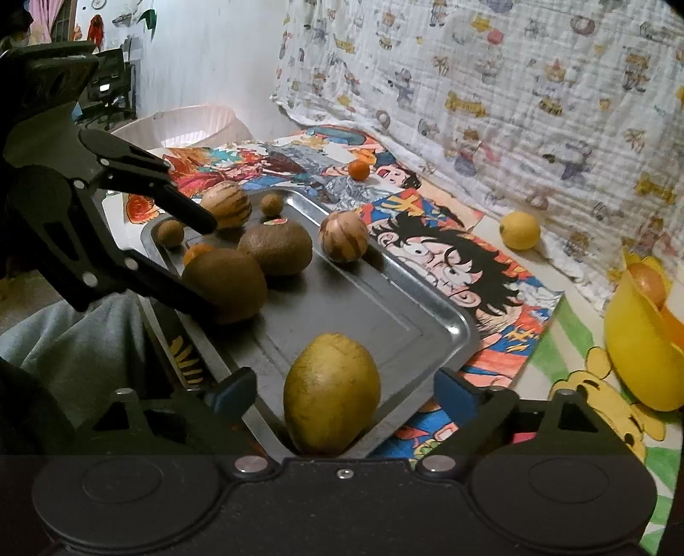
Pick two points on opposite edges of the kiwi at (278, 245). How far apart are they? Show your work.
True size ≈ 5.6 cm
Opposite edges: (256, 225), (304, 269)
Size in pixels = √((304 - 256)² + (269 - 225)²) = 65 px
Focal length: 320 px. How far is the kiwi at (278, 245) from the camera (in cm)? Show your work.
Depth = focal length × true size / size in pixels = 320 × 5.6 / 65 = 27.6 cm
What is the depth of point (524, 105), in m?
0.341
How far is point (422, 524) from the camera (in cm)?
3.9
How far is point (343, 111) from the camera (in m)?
0.595
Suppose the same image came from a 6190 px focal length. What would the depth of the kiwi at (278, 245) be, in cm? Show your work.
Depth = focal length × true size / size in pixels = 6190 × 5.6 / 65 = 533.3 cm
